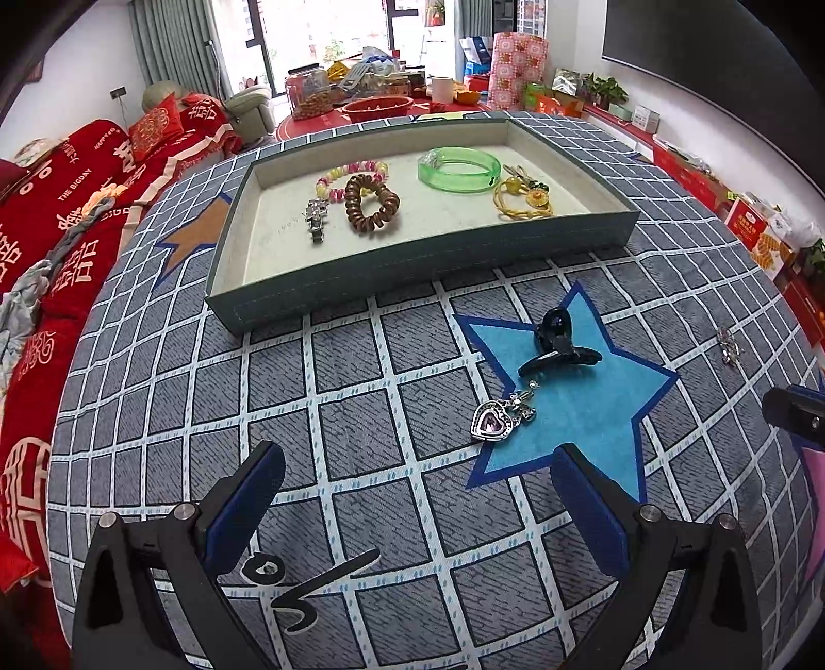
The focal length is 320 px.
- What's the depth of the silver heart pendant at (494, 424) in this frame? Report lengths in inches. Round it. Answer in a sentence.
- The z-distance from the camera to the silver heart pendant at (494, 424) is 5 inches.
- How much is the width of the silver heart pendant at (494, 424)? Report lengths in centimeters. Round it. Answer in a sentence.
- From the image, the width of the silver heart pendant at (494, 424) is estimated at 2 centimeters.
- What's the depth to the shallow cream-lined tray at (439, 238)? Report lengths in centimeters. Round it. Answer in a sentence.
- The estimated depth of the shallow cream-lined tray at (439, 238) from the camera is 15 centimeters.
